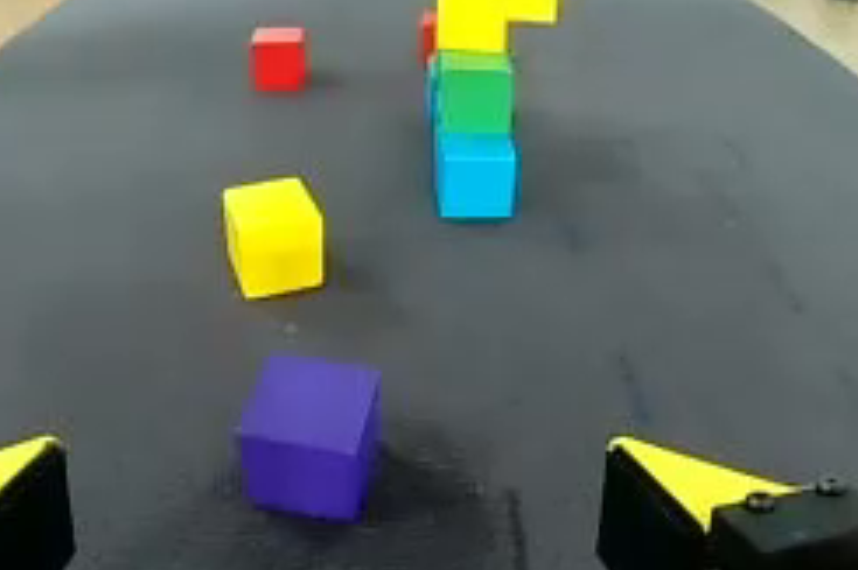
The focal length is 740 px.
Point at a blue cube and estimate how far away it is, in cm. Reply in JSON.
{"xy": [474, 166], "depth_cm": 29.9}
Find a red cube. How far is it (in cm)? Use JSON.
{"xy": [281, 50], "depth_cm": 42.8}
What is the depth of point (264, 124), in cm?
39.7
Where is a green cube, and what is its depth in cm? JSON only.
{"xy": [474, 78], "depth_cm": 30.0}
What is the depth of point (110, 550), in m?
0.167
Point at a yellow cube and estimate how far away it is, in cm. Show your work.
Location: (274, 225)
Edges: (266, 185), (284, 291)
Apparent span = √((284 - 266)² + (291 - 185)²) = 108 px
True span ≈ 3.9 cm
Distance from the camera = focal length × true span / apparent span = 740 × 3.9 / 108 = 26.7 cm
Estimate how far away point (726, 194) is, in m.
0.326
